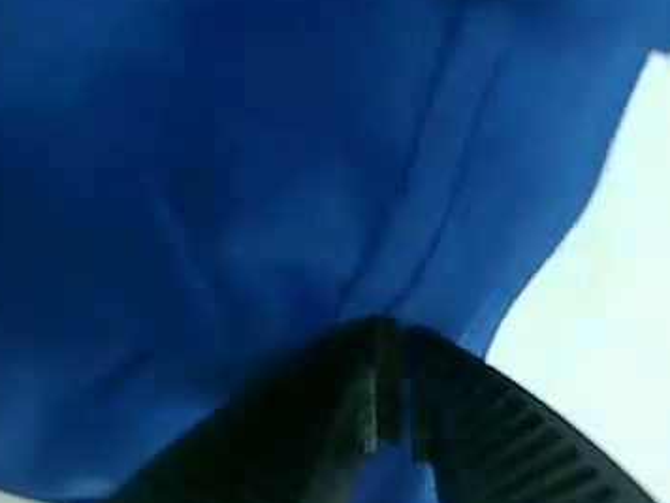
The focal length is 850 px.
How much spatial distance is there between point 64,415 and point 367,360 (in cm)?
5.6

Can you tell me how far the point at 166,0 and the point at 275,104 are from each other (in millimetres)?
19

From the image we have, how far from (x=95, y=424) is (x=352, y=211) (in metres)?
0.058

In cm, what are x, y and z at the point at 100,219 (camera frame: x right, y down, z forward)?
(-3.4, -0.5, 13.1)

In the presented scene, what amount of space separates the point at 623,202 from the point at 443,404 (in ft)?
0.130

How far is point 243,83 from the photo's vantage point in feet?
0.391

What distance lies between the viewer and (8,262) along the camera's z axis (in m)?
0.137

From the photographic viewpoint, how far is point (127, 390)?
14.4 cm

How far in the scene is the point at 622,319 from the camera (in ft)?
0.416

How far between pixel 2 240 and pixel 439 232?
65 millimetres

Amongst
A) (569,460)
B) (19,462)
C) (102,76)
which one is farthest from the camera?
(19,462)

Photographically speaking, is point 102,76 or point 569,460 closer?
point 569,460

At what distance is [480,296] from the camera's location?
0.128m

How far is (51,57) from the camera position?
12.1 cm

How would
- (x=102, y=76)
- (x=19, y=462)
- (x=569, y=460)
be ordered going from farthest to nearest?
(x=19, y=462)
(x=102, y=76)
(x=569, y=460)

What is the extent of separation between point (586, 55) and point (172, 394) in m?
0.084

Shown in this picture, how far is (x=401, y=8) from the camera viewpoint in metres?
0.111

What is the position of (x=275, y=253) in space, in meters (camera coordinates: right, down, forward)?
(-0.009, 0.000, 0.129)

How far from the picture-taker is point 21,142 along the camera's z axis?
0.127 m

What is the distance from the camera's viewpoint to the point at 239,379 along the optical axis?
13.9 centimetres

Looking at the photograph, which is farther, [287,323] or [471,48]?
[287,323]

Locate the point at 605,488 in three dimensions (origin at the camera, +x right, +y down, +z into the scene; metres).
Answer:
(0.030, 0.026, 0.092)
